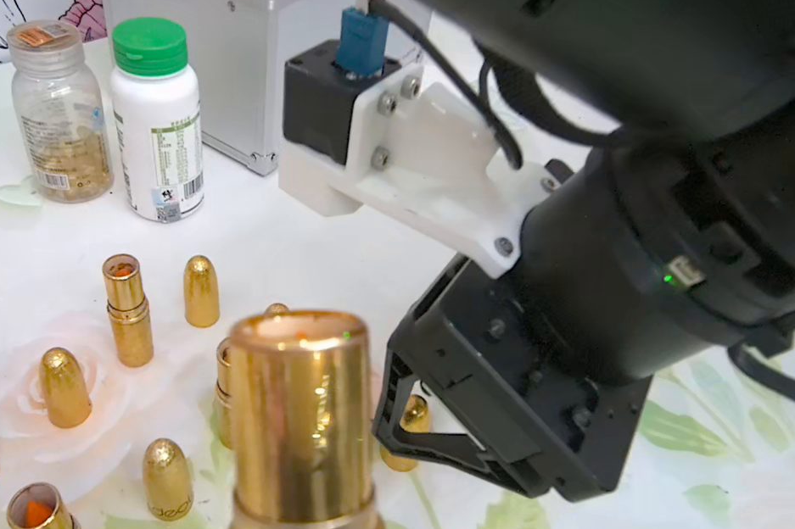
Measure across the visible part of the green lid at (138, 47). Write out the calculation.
Physical size ≈ 3.8 cm
Edge pixels: (114, 49), (185, 44)
Apparent size = √((185 - 114)² + (49 - 44)²) = 71 px
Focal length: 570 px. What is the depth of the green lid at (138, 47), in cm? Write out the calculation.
Depth = focal length × physical size / apparent size = 570 × 3.8 / 71 = 30.5 cm
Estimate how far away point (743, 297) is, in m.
0.13
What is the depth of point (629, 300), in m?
0.14
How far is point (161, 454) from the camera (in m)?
0.23
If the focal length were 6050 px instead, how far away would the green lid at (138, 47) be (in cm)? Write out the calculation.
Depth = focal length × physical size / apparent size = 6050 × 3.8 / 71 = 323.8 cm
